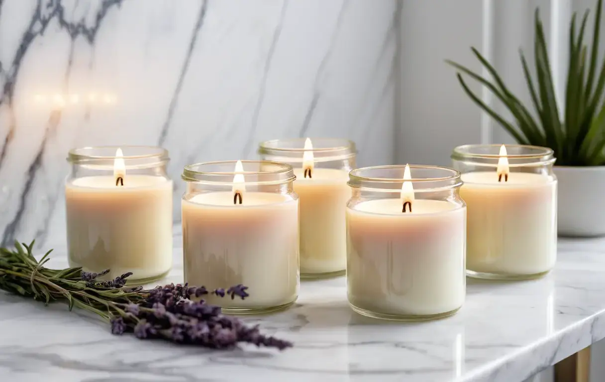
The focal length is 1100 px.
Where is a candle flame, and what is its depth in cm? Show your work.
Pixel: (407, 190)
Edge pixels: (405, 211), (408, 163)
Size in the image = √((408 - 405)² + (211 - 163)²) = 48 px
True size ≈ 3.2 cm
Depth = focal length × true size / size in the image = 1100 × 3.2 / 48 = 73.3 cm
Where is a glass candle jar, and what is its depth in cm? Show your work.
Pixel: (406, 242)
Edge pixels: (405, 166), (407, 319)
Size in the image = √((407 - 405)² + (319 - 166)²) = 153 px
True size ≈ 10.2 cm
Depth = focal length × true size / size in the image = 1100 × 10.2 / 153 = 73.3 cm
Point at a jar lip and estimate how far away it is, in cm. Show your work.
Pixel: (198, 174)
Edge pixels: (183, 171), (293, 171)
Size in the image = 293 - 183 = 110 px
True size ≈ 7.7 cm
Depth = focal length × true size / size in the image = 1100 × 7.7 / 110 = 77.0 cm
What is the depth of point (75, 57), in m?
0.920
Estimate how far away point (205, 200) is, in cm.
76.3
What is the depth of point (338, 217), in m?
0.852
